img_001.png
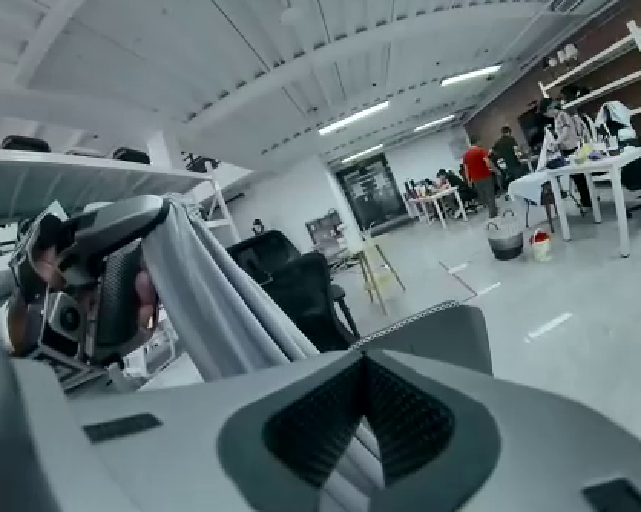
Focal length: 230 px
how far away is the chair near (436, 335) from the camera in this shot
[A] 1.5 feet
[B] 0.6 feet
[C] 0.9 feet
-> A
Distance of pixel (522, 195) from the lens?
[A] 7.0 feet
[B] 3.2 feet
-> A
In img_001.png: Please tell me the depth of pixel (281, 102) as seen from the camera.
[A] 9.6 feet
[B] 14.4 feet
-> A
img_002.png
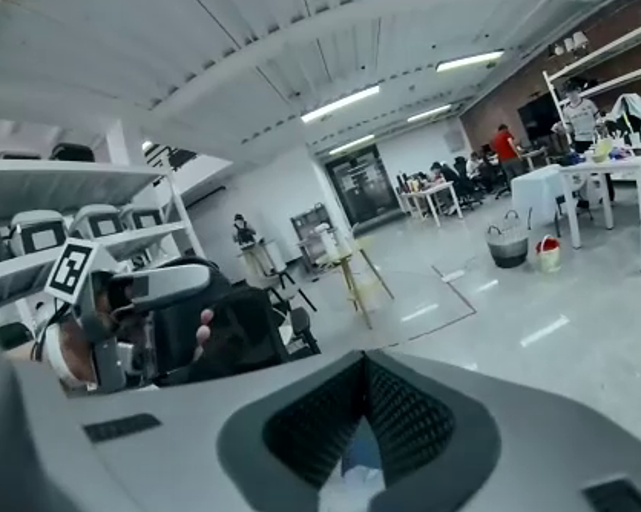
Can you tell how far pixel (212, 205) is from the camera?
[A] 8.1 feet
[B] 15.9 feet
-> B
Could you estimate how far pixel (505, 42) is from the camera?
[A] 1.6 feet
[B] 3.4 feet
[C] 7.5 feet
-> C
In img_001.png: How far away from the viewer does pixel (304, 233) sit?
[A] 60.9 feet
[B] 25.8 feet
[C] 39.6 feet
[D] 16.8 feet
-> D
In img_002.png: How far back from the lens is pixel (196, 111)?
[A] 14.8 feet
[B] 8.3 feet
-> B
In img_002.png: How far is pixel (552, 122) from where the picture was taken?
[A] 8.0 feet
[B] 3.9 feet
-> A
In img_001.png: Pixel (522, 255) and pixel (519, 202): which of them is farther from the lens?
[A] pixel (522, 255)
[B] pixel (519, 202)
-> B
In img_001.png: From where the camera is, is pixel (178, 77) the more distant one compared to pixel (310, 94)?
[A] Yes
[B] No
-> B
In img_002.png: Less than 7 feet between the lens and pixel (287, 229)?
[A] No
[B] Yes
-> A
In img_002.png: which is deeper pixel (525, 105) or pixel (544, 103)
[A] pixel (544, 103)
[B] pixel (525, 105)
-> B
